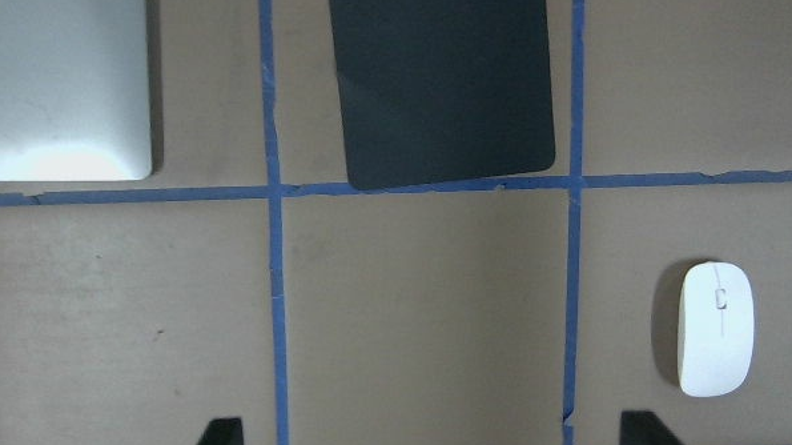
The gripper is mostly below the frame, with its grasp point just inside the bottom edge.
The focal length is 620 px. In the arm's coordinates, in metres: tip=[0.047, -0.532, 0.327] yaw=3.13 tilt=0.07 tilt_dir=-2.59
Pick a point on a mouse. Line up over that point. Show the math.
Mouse: pixel (718, 305)
Going straight down, the gripper lands at: (378, 252)
Error right in the picture ≈ 0.267 m
Error up in the picture ≈ -0.049 m
Picture right, in the arm's axes = (cos(yaw), sin(yaw)) = (cos(3.13), sin(3.13)) = (-1.000, 0.012)
Picture up, in the arm's axes = (-sin(yaw), cos(yaw)) = (-0.012, -1.000)
Move = error right × picture right + error up × picture up = 0.267 × (-1.000, 0.012) + (-0.049) × (-0.012, -1.000) = (-0.266, 0.052) m
Goal = tip + move = (0.047, -0.532) + (-0.266, 0.052) = (-0.219, -0.480) m
Distance to move = √((-0.266)² + 0.052²) = 0.271 m
Already lined up (within 0.02 m)? 0.271 ≥ 0.02, so no
